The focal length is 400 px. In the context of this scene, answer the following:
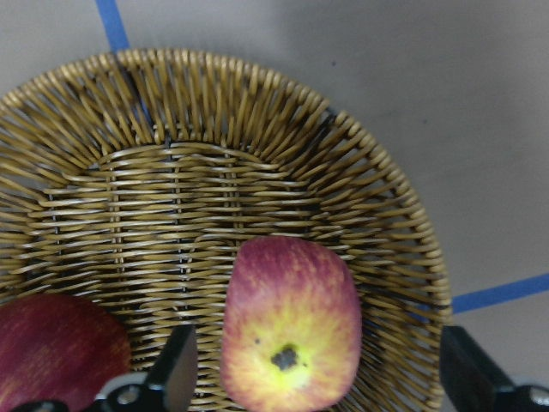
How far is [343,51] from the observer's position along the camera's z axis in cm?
19.7

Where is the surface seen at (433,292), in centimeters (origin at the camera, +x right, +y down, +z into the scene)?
(6.7, 3.8, 17.6)

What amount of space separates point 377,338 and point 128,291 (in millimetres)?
131

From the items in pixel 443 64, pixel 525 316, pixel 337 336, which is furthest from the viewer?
pixel 525 316

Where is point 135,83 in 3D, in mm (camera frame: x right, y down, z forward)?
(-63, -52, 172)

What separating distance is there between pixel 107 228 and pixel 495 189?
0.661 feet

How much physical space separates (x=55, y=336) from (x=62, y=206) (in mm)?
69

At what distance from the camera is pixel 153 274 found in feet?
0.688

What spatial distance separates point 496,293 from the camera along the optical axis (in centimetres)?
21.7

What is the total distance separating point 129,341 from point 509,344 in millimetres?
208

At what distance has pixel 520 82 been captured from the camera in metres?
0.198

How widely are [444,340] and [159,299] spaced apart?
0.143 meters

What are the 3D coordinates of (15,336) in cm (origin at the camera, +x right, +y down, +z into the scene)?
(-10.4, 5.1, 15.5)

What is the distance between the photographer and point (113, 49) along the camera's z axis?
199mm

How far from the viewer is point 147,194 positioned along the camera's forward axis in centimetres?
20.3

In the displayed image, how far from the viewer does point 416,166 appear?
205 mm

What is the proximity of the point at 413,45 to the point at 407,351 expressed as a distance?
0.149 metres

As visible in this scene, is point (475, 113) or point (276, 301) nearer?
point (276, 301)

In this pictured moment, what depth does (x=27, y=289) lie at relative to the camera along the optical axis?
0.206 m

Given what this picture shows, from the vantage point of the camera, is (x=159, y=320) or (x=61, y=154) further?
(x=159, y=320)

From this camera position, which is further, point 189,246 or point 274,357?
point 189,246

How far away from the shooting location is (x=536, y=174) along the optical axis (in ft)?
0.675

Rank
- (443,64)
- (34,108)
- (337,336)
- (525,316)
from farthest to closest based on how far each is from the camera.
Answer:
(525,316), (443,64), (34,108), (337,336)
